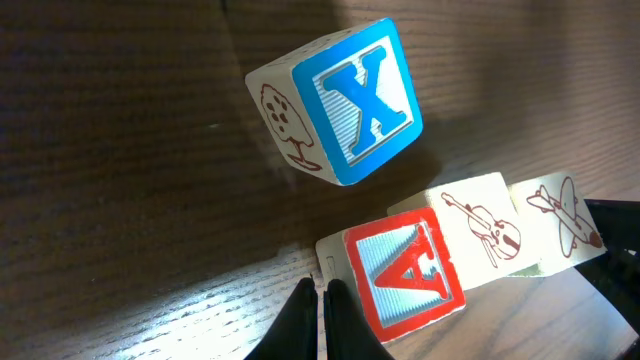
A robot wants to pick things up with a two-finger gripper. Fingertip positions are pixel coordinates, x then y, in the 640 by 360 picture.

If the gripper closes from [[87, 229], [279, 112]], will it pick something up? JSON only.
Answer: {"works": false, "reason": "finger_hits_object"}

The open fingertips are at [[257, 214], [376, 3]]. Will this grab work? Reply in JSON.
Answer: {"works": true}

